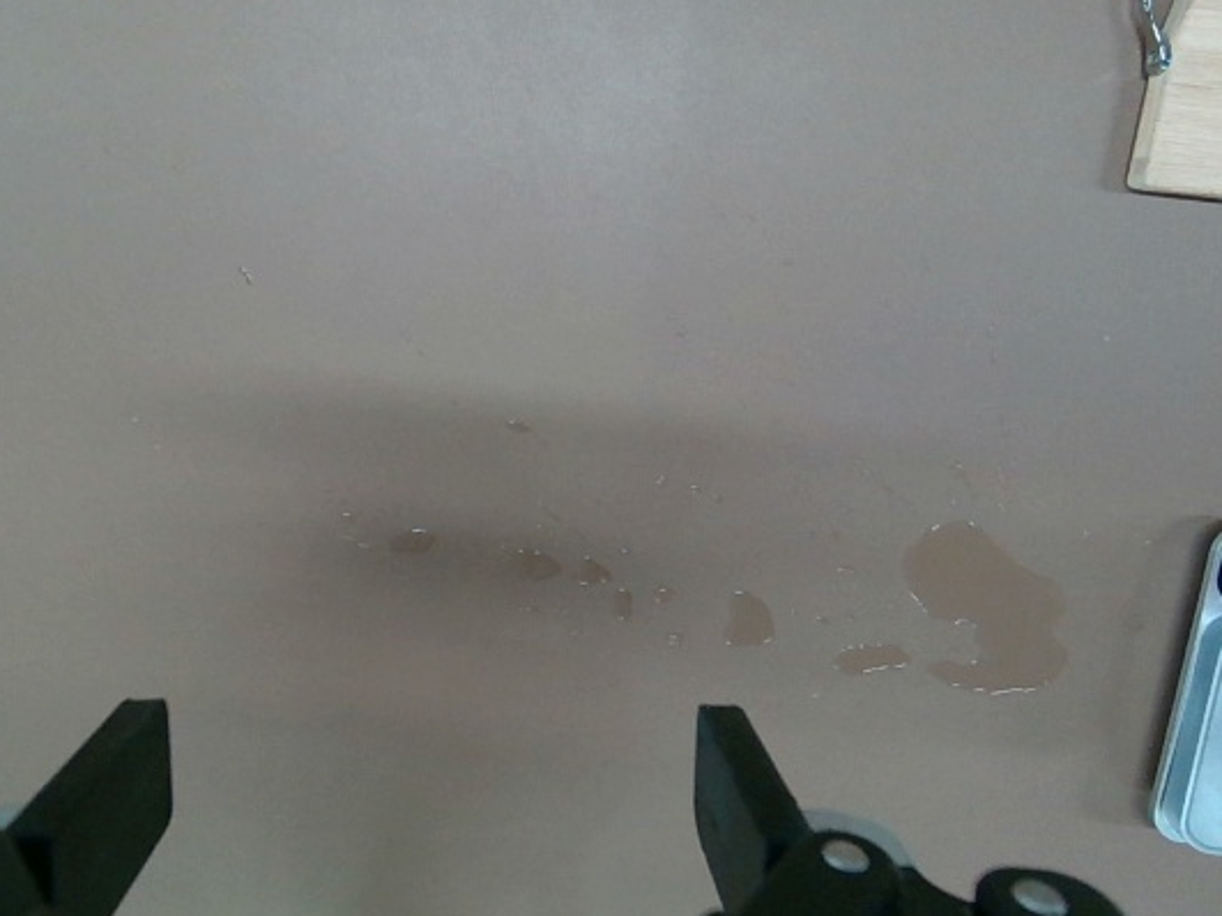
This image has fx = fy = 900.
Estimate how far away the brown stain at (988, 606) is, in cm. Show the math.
Actual size ≈ 7.1 cm
Endpoints: (941, 619), (1057, 589)
Apparent size = √((1057 - 941)² + (619 - 589)²) = 120 px
Depth = focal length × actual size / apparent size = 900 × 7.1 / 120 = 53.2 cm
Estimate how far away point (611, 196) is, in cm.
49.8
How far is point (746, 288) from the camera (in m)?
0.51
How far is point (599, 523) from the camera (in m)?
0.53
